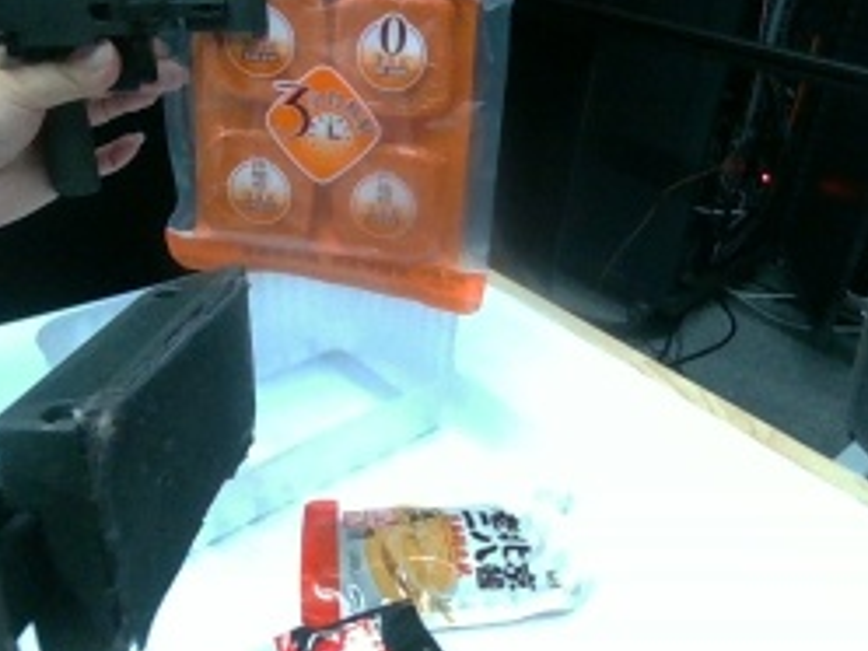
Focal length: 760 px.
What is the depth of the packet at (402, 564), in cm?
42.4
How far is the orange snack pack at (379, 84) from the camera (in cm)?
40.5
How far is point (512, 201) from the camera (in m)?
1.841
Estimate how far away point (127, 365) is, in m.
0.071
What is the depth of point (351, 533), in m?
0.423
